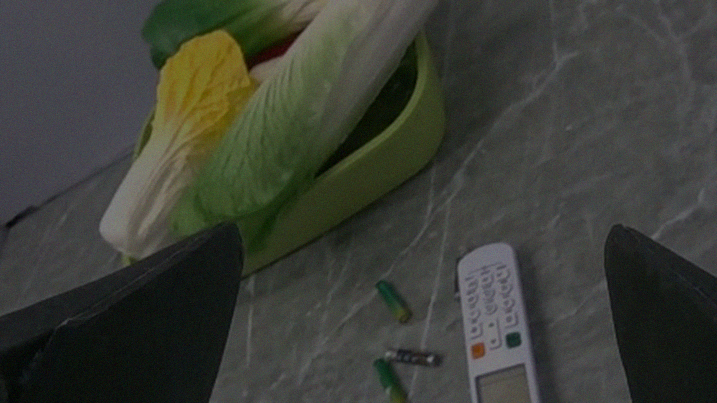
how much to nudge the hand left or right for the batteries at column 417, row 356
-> Left by 15 mm
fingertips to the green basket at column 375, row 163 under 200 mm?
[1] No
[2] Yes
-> 1
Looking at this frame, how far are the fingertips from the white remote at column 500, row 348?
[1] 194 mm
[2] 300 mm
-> 2
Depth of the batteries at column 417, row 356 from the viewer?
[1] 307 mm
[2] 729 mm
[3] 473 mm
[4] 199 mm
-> 3
